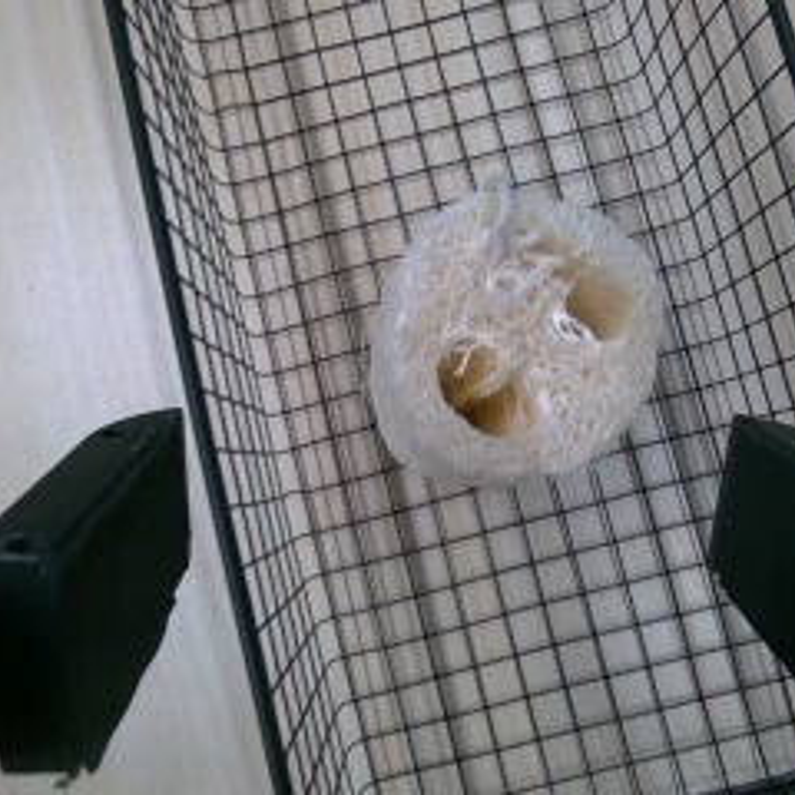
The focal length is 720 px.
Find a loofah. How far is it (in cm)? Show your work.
Pixel: (518, 322)
Edge pixels: (480, 483), (551, 200)
Size in the image = √((551 - 480)² + (483 - 200)²) = 292 px
Physical size ≈ 6.1 cm
Depth = focal length · physical size / size in the image = 720 · 6.1 / 292 = 15.0 cm
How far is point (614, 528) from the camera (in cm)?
22.5
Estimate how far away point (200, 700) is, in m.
0.226
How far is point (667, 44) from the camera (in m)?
0.239
